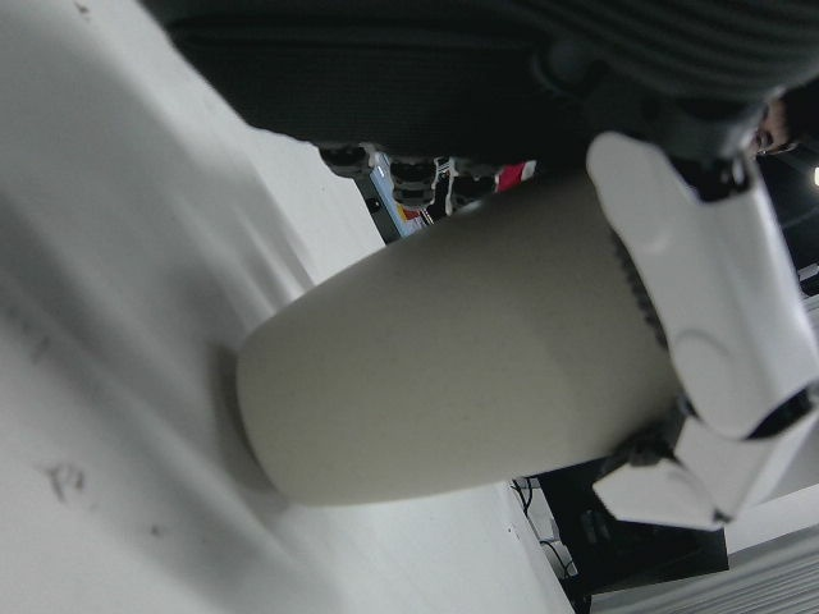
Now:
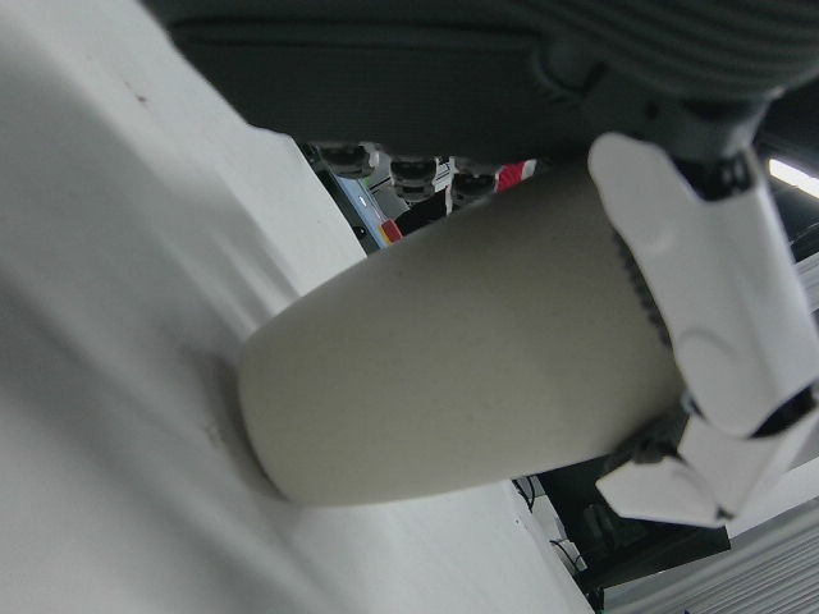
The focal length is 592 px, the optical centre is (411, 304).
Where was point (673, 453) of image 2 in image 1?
on the gripper
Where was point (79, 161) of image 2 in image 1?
out of view
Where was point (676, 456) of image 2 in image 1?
on the gripper
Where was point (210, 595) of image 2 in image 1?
out of view
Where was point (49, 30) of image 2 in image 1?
out of view
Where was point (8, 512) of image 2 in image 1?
out of view
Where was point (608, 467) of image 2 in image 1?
on the gripper
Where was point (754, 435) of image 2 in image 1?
on the gripper
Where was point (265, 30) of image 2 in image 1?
on the gripper
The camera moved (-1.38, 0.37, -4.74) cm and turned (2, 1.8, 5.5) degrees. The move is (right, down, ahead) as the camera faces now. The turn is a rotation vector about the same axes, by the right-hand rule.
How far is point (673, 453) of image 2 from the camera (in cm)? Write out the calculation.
In image 1: it moves with the camera, so can't triangulate
Depth ≈ 10.3 cm
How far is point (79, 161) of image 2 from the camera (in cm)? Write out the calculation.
In image 1: out of view, so can't triangulate
Depth ≈ 15.4 cm
